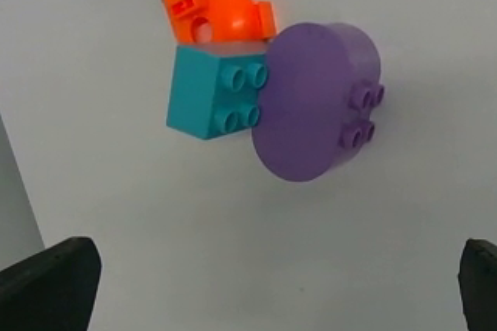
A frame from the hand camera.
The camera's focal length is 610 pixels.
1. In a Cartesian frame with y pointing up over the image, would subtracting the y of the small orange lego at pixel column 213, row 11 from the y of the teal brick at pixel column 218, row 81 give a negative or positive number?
negative
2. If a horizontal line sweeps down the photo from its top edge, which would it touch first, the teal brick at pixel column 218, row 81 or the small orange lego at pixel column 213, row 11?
the small orange lego
